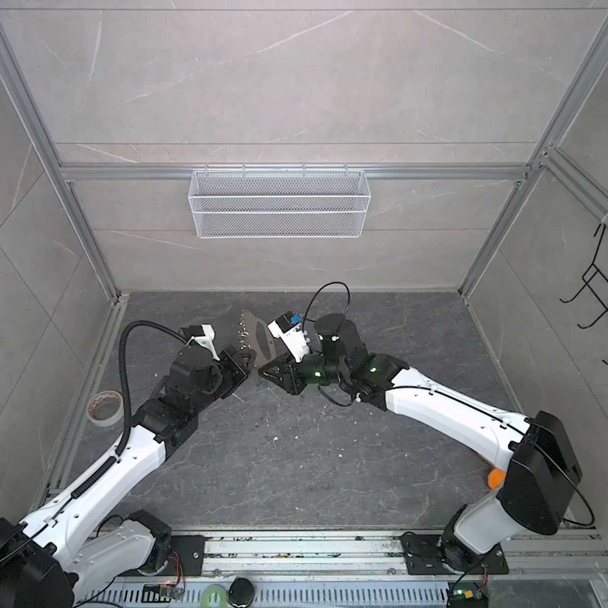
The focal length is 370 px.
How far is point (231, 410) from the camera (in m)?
0.961
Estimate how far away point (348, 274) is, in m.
1.211
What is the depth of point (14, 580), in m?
0.421
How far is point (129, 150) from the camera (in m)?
0.902
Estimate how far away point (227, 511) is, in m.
0.807
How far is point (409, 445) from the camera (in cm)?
90.1
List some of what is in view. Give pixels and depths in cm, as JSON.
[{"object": "aluminium base rail", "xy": [198, 569], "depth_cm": 73.5}, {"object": "white wire mesh basket", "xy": [316, 207], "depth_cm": 89.7}]
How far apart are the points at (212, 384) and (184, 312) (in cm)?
60.9
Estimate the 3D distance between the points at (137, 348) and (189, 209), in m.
0.451
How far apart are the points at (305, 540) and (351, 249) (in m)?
0.792
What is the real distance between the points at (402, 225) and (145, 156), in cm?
71.8
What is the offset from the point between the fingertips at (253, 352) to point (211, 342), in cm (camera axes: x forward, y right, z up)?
-6.2, -7.8, 2.4
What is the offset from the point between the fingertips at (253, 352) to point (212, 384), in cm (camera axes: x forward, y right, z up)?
-16.2, -6.0, -3.9
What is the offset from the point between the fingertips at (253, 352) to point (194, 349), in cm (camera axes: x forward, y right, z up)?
-17.6, -8.6, 2.0
